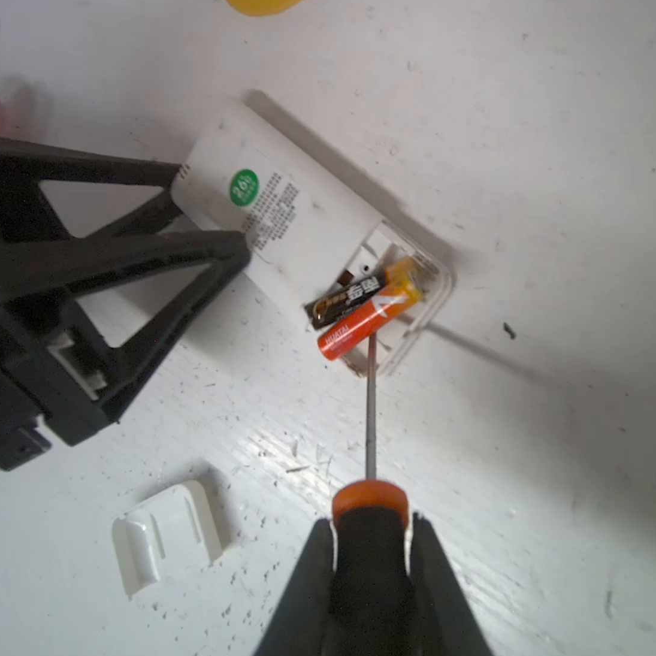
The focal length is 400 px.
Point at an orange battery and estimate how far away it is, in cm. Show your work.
Position in the image: (401, 293)
Edges: (320, 349), (414, 282)
Span in pixels = sqrt((414 - 320)^2 + (349 - 282)^2) = 115 px
Real span: about 4.0 cm
Depth = focal length * real span / span in pixels = 400 * 4.0 / 115 = 13.9 cm
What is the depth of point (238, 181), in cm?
17.2
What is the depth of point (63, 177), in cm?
16.7
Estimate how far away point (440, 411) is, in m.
0.154
